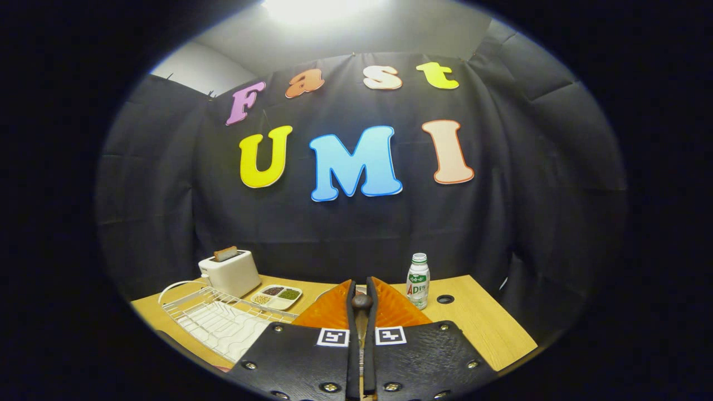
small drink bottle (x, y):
418,281
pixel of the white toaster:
229,271
